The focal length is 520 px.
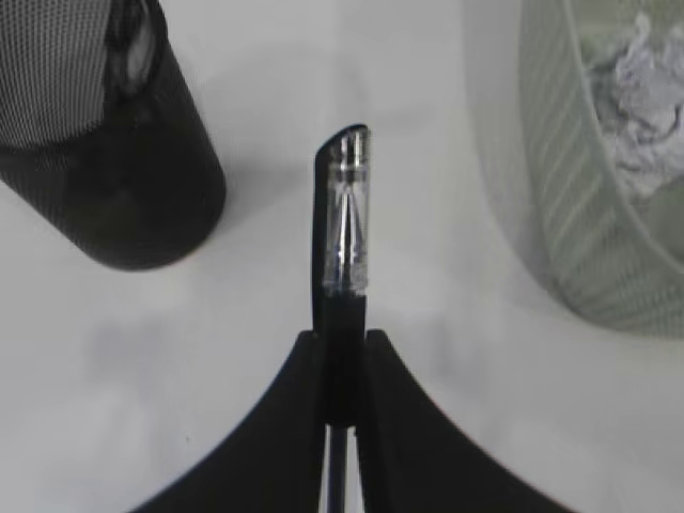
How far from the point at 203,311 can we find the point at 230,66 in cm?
14.5

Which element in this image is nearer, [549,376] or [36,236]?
[549,376]

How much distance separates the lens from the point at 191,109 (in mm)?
212

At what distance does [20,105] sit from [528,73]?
0.729 ft

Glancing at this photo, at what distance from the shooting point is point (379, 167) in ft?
0.904

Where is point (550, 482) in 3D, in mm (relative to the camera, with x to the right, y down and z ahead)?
(85, 101, 216)

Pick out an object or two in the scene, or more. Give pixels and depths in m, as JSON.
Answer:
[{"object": "green basket", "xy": [593, 204], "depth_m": 0.177}, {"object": "pen holder", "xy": [102, 139], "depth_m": 0.168}]

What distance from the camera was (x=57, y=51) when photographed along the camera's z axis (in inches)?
8.46

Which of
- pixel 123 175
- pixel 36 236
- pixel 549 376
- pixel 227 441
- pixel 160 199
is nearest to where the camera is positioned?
pixel 227 441

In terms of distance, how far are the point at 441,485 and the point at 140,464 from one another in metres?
0.196

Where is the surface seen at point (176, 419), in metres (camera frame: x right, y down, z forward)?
(-0.072, 0.079, 0.228)

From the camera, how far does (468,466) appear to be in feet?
0.224

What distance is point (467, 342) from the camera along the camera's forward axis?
0.783ft

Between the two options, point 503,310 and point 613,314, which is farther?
point 503,310

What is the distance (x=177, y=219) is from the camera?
0.755ft

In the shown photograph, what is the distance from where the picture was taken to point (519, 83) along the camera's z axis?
28.9 cm

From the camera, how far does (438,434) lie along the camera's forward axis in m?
0.076

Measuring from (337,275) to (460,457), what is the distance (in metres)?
0.050
